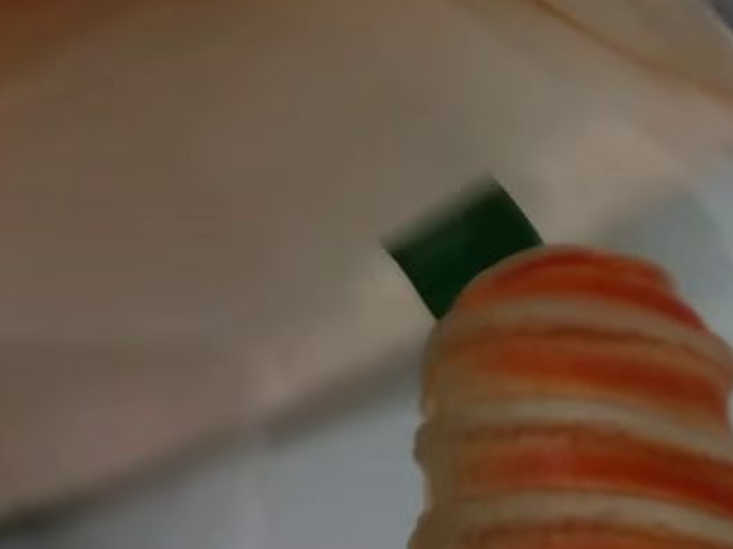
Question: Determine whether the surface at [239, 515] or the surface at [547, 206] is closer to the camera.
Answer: The surface at [239, 515], by the look of it.

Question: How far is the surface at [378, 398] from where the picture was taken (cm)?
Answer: It's about 31.5 cm away.

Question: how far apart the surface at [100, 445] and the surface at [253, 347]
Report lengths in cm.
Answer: Close to 5.1 cm.

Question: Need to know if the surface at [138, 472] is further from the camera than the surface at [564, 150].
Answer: No.

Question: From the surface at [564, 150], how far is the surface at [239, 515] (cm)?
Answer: 17.0 cm or so.

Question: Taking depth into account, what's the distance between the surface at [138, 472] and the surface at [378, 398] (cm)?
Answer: Best guess: 7.0 cm.

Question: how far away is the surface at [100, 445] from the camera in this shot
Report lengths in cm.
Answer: 29.6 cm or so.

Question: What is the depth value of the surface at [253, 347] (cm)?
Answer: The surface at [253, 347] sits about 31.8 cm away.

